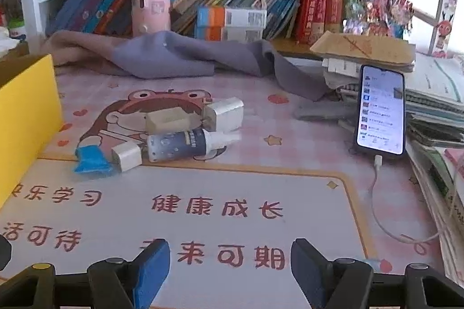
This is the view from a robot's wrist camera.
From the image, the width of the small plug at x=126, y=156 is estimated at 3.7 centimetres.
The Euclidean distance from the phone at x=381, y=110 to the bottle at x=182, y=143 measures 28.7 centimetres.
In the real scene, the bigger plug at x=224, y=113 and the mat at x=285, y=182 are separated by 12.4 centimetres, point to point.
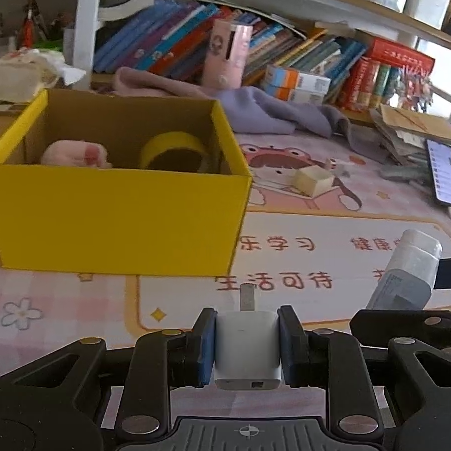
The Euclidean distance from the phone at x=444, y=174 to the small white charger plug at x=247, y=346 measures 68.9 centimetres.
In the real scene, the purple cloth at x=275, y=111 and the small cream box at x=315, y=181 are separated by 25.7 centimetres, point to point.
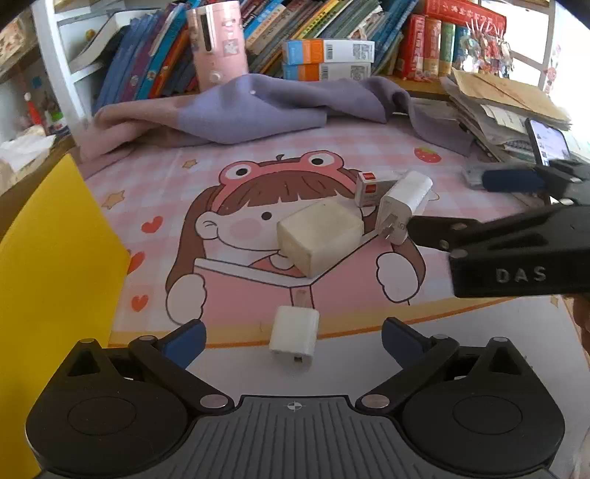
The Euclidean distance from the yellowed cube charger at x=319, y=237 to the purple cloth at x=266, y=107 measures 22.7 centimetres.
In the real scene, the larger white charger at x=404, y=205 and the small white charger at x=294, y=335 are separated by 12.0 centimetres, point to point.
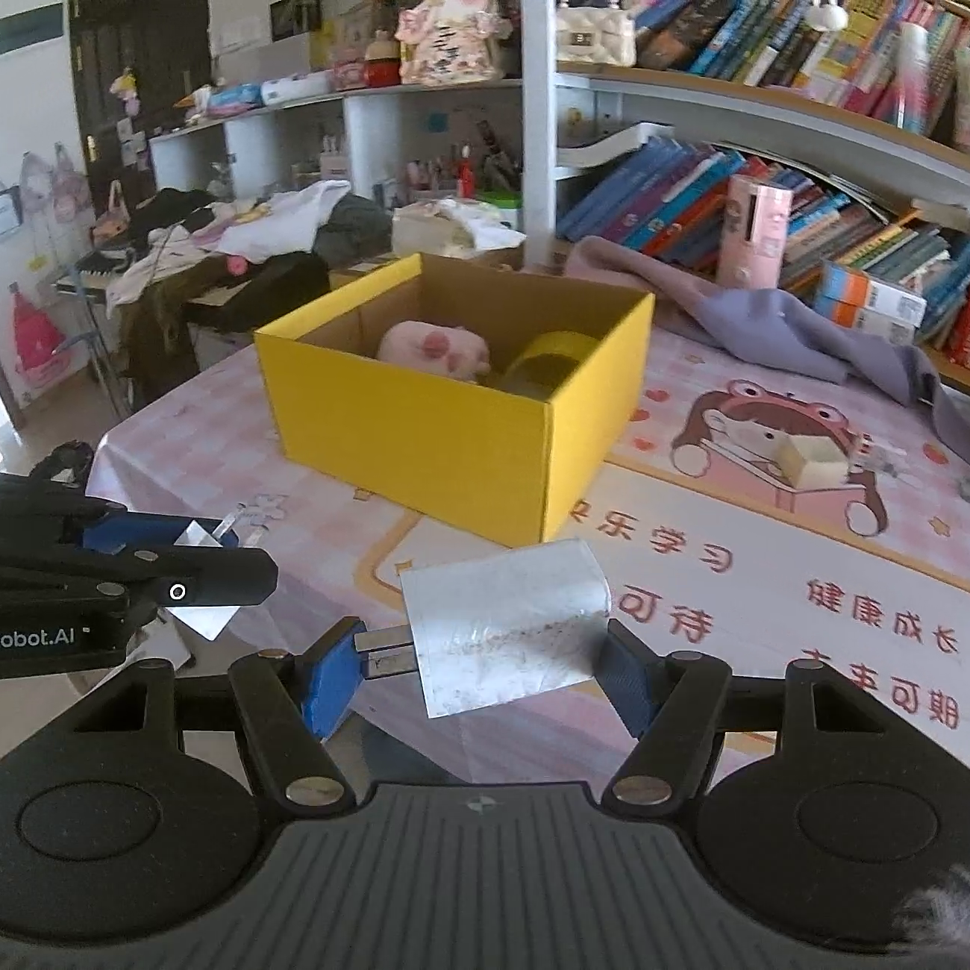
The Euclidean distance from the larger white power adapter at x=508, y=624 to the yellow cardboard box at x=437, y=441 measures 23.9 centimetres.
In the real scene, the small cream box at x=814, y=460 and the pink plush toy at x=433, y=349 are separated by 33.0 centimetres, point to point.
